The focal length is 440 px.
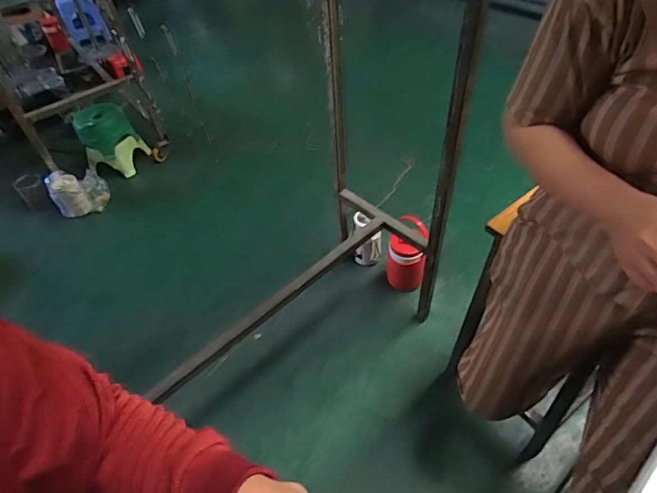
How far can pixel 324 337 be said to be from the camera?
1.446m

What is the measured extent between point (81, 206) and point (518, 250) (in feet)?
5.131

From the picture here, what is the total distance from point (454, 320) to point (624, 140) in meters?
0.981

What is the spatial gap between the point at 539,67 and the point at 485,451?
994 millimetres

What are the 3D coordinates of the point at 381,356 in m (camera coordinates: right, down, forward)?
(0.168, 0.348, 1.397)

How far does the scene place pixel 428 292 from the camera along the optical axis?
1407 mm

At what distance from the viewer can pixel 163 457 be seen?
0.325 meters

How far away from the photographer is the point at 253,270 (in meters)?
1.975

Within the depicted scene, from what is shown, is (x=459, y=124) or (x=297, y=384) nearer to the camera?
(x=459, y=124)

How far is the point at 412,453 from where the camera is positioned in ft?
3.982

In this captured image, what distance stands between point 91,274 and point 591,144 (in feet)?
6.147

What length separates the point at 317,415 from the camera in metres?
1.266

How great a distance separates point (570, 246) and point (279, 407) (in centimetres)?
93.7

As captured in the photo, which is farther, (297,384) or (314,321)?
(314,321)

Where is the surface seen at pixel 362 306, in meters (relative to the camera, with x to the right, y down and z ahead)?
(0.118, 0.208, 1.538)

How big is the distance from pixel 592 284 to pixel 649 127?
8.74 inches

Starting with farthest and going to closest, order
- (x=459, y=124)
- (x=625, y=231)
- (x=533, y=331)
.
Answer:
(x=459, y=124) > (x=533, y=331) > (x=625, y=231)

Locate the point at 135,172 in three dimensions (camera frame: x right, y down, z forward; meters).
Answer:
(-0.829, -0.320, 1.901)

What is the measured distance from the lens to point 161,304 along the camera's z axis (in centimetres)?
190.6

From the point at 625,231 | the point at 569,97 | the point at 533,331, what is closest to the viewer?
the point at 625,231

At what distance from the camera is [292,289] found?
114.9cm

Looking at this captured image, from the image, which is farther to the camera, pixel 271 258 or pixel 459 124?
pixel 271 258

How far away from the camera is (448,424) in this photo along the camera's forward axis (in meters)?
1.210
